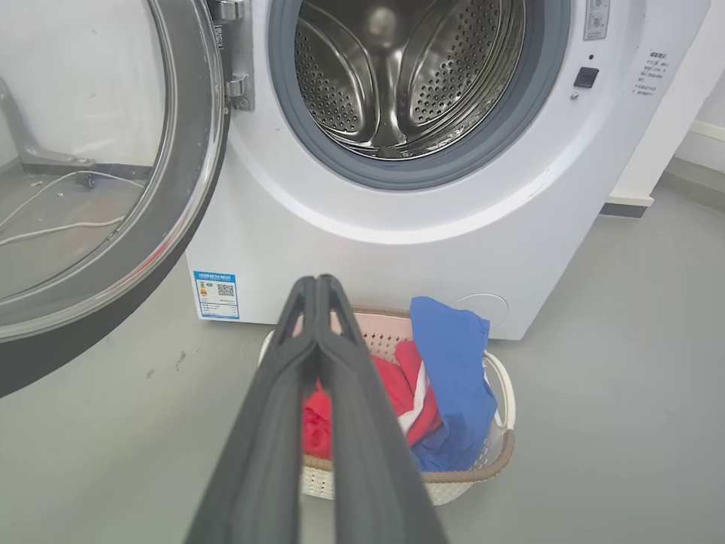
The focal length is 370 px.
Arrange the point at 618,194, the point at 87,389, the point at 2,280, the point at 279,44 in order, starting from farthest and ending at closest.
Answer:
1. the point at 618,194
2. the point at 87,389
3. the point at 279,44
4. the point at 2,280

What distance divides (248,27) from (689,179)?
174.7cm

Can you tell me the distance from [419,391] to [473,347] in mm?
91

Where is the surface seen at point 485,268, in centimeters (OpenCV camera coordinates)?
(19.4, -0.6, 60.4)

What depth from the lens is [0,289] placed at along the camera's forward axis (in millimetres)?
231

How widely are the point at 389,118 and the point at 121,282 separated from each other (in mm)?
691

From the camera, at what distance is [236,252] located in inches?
22.18

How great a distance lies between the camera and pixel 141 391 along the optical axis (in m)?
0.569

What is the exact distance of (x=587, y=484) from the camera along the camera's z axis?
56.0 centimetres

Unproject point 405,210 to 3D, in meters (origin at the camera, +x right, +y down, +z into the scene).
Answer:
(0.062, -0.091, 0.548)

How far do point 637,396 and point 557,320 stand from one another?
0.639 feet

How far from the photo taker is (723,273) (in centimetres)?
106.7

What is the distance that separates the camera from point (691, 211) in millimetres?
1355

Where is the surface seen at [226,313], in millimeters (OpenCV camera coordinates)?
(-244, 74, 647)

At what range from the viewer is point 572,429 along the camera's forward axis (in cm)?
62.9

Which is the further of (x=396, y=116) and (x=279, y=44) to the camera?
(x=396, y=116)

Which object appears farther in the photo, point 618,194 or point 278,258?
point 618,194

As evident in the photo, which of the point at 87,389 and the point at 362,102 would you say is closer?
the point at 87,389

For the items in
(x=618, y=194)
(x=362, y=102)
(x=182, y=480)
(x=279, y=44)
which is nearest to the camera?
(x=279, y=44)

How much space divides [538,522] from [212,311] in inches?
23.03

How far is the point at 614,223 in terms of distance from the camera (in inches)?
47.86

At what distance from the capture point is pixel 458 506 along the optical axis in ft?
1.684

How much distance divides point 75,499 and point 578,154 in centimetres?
79.0
